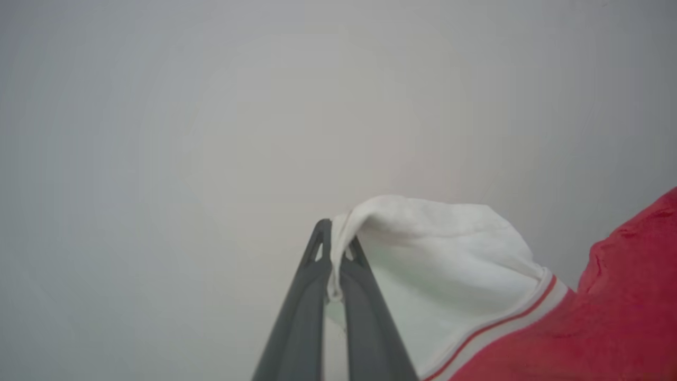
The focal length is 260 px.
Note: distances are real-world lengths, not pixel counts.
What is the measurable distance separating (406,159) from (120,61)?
37.2 centimetres

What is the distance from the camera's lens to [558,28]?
0.355m

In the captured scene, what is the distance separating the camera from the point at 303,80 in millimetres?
291

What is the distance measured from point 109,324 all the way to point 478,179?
0.533 m

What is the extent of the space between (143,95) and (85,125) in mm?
87

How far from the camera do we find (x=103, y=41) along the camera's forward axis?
29.8cm

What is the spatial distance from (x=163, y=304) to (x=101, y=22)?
1.172ft

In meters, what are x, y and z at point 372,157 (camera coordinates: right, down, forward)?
(0.045, -0.033, 0.322)

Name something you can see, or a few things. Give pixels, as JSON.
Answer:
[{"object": "white sleeve", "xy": [439, 249]}]

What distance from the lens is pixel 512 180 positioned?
37.4 centimetres

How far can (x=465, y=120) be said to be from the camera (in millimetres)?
358

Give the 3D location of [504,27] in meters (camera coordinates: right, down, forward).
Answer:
(0.235, -0.218, 0.347)

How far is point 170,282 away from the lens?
0.323 metres

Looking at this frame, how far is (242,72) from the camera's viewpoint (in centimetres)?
29.7

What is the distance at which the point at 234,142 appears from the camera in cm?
29.5
